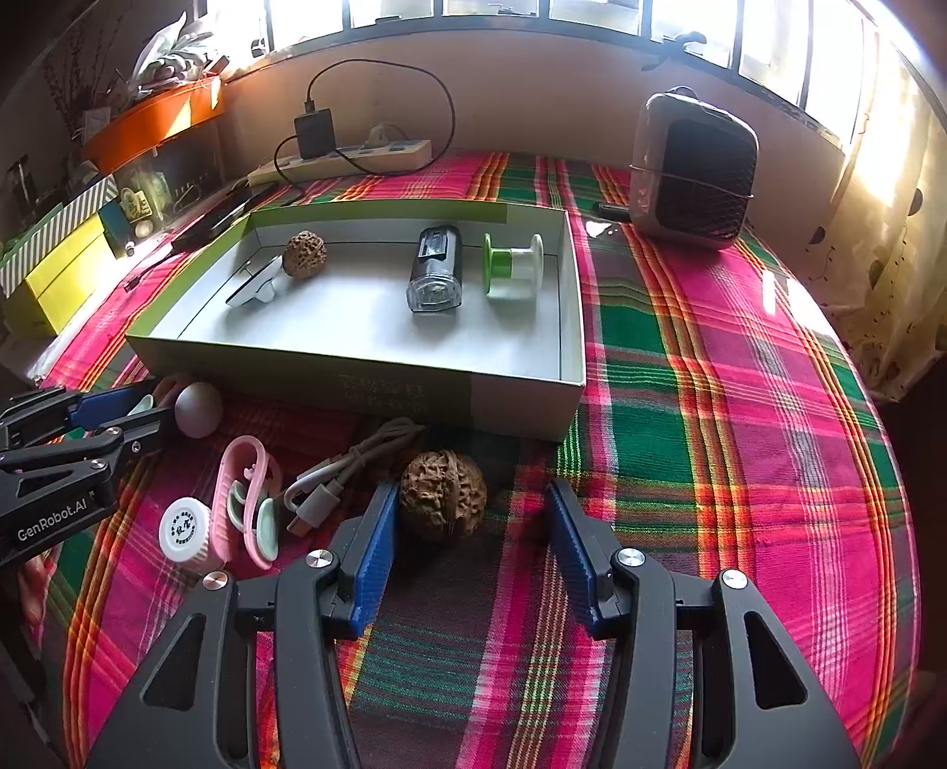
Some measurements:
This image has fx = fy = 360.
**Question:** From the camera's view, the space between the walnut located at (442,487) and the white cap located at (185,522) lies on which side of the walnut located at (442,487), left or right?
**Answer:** Left.

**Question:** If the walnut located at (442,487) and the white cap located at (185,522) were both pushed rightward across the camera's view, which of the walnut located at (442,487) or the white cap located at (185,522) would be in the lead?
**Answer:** The walnut.

